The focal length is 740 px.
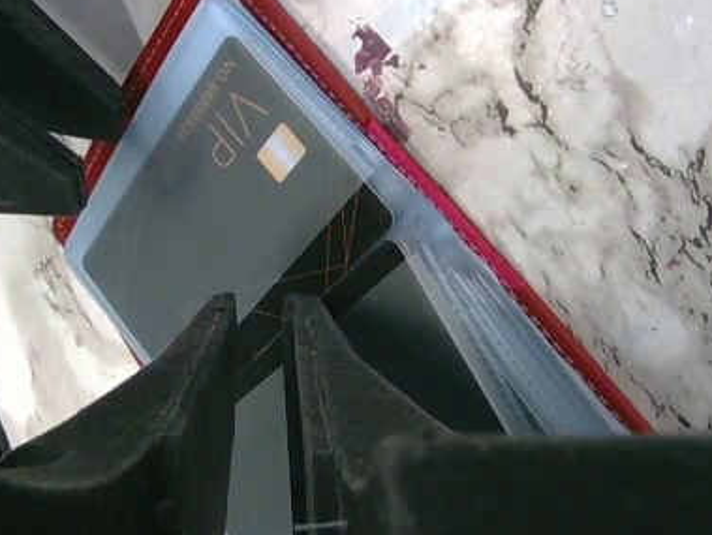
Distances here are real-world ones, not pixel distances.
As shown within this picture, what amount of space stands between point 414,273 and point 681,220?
0.05 metres

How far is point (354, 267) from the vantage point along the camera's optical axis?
0.15 meters

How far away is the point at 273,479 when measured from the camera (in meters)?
0.17

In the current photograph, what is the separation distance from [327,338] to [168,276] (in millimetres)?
80

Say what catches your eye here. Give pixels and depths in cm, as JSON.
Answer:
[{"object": "grey VIP credit card", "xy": [215, 201], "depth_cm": 16.7}]

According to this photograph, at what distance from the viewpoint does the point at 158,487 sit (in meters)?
0.07

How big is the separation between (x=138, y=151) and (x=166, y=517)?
12.5 centimetres

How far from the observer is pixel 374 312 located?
0.472 ft

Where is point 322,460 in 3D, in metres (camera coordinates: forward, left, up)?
(0.072, 0.003, -0.018)

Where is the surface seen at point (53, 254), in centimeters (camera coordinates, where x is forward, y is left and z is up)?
(22.9, 9.7, 0.4)

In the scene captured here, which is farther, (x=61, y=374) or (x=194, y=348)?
(x=61, y=374)

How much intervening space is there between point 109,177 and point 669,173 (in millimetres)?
129

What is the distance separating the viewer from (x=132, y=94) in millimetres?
180

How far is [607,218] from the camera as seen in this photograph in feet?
0.43

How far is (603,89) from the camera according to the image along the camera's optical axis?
12.7 centimetres

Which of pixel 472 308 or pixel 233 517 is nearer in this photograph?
pixel 472 308

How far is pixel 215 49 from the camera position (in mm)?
155

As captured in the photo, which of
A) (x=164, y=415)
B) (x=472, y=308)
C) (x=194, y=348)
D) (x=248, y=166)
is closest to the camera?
(x=164, y=415)
